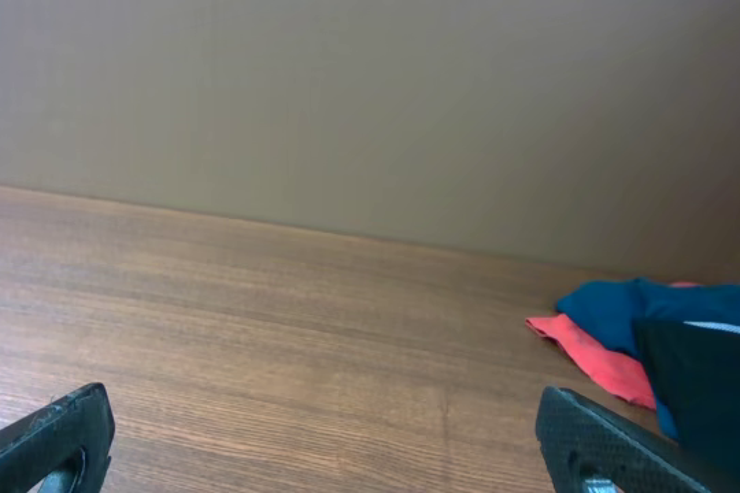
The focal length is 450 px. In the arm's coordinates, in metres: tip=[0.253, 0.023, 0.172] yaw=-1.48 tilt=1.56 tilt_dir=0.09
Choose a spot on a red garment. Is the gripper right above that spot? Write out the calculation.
Red garment: pixel (617, 371)
Going straight down, the gripper lands: below the image
Error right in the image ≈ 0.272 m
Error up in the image ≈ 0.241 m
Image right, in the arm's axes = (cos(yaw), sin(yaw)) = (cos(-1.48), sin(-1.48)) = (0.091, -0.996)
Image up, in the arm's axes = (-sin(yaw), cos(yaw)) = (0.996, 0.091)
Move = error right * image right + error up * image up = 0.272 * (0.091, -0.996) + 0.241 * (0.996, 0.091) = (0.265, -0.249) m
New position = tip + move = (0.253, 0.023) + (0.265, -0.249) = (0.518, -0.226) m
Distance to move = sqrt(0.265^2 + (-0.249)^2) = 0.364 m
Lined up (within 0.02 m)? 0.364 >= 0.02, so no
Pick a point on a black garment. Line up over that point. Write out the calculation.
Black garment: pixel (711, 367)
Going straight down, the gripper lands: below the image
Error right in the image ≈ 0.311 m
Error up in the image ≈ 0.205 m
Image right, in the arm's axes = (cos(yaw), sin(yaw)) = (cos(-1.48), sin(-1.48)) = (0.091, -0.996)
Image up, in the arm's axes = (-sin(yaw), cos(yaw)) = (0.996, 0.091)
Move = error right * image right + error up * image up = 0.311 * (0.091, -0.996) + 0.205 * (0.996, 0.091) = (0.232, -0.291) m
New position = tip + move = (0.253, 0.023) + (0.232, -0.291) = (0.485, -0.268) m
Distance to move = sqrt(0.232^2 + (-0.291)^2) = 0.372 m
Lined up already (within 0.02 m)? 0.372 >= 0.02, so no
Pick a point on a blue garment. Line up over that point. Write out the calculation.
Blue garment: pixel (607, 303)
Going straight down, the gripper lands: below the image
Error right in the image ≈ 0.288 m
Error up in the image ≈ 0.309 m
Image right, in the arm's axes = (cos(yaw), sin(yaw)) = (cos(-1.48), sin(-1.48)) = (0.091, -0.996)
Image up, in the arm's axes = (-sin(yaw), cos(yaw)) = (0.996, 0.091)
Move = error right * image right + error up * image up = 0.288 * (0.091, -0.996) + 0.309 * (0.996, 0.091) = (0.334, -0.259) m
New position = tip + move = (0.253, 0.023) + (0.334, -0.259) = (0.587, -0.236) m
Distance to move = sqrt(0.334^2 + (-0.259)^2) = 0.423 m
Lined up already (within 0.02 m)? 0.423 >= 0.02, so no
